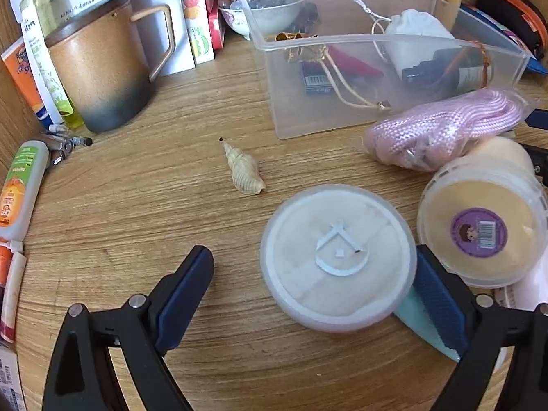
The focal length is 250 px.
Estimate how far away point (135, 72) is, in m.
0.168
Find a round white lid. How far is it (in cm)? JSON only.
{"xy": [337, 249], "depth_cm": 9.6}
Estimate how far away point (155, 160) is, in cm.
16.0
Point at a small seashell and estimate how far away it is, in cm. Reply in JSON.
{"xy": [244, 166], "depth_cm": 14.1}
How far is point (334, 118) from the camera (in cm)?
17.2
